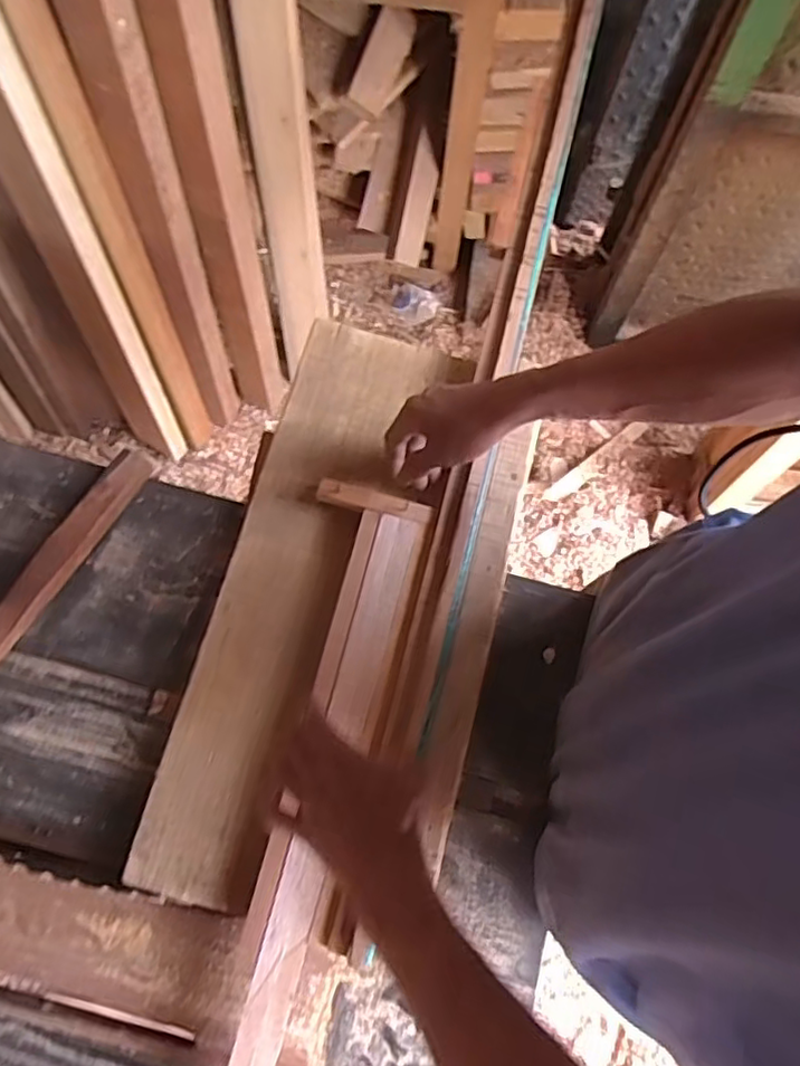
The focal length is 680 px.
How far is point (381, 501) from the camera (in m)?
0.612
